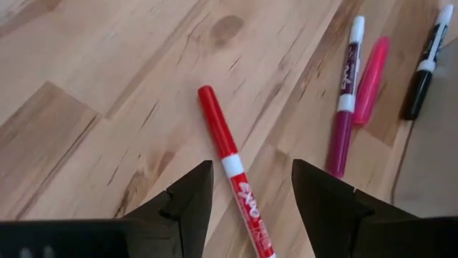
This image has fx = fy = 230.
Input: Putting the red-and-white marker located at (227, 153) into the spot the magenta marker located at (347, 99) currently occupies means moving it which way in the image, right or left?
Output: Right.
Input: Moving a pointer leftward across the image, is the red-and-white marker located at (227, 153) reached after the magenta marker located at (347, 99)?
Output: Yes.
